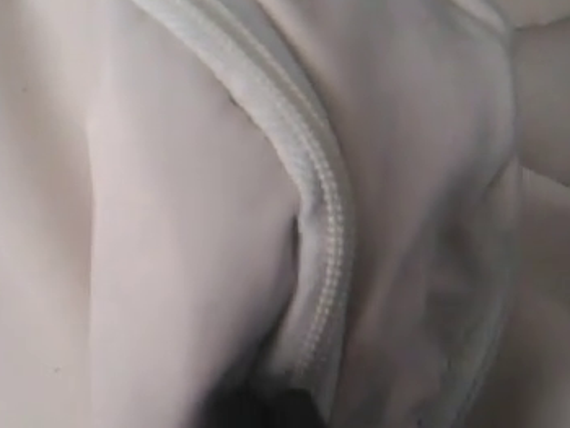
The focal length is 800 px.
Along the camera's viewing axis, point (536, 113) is 11.5 inches out.
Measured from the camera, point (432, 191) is 5.9 inches away.
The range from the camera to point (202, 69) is 4.9 inches.
